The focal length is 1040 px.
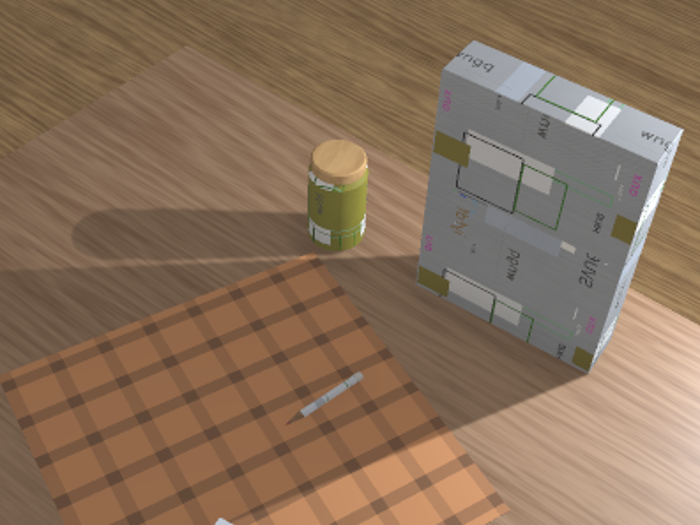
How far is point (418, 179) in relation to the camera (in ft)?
3.98

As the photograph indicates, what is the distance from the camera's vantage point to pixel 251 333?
41.34 inches

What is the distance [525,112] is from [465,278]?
23.0 centimetres

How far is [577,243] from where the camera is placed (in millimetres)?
928

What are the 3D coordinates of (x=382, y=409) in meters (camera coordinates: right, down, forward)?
(0.031, 0.139, 0.992)

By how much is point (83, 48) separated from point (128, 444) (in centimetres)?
169.0

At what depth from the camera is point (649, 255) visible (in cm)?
207.0

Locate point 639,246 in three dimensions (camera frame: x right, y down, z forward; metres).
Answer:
(0.263, -0.014, 0.936)

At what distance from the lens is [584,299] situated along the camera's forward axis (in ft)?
3.17

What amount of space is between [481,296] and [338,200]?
17.5 centimetres

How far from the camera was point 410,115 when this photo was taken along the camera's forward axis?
234.0cm

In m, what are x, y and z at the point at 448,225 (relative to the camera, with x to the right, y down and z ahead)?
(0.096, -0.036, 1.015)

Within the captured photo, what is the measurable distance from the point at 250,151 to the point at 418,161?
1.04m

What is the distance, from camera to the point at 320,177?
1.06m

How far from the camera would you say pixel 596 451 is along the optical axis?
0.97m

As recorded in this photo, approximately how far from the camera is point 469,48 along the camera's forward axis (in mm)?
918

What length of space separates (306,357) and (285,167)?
0.28 meters
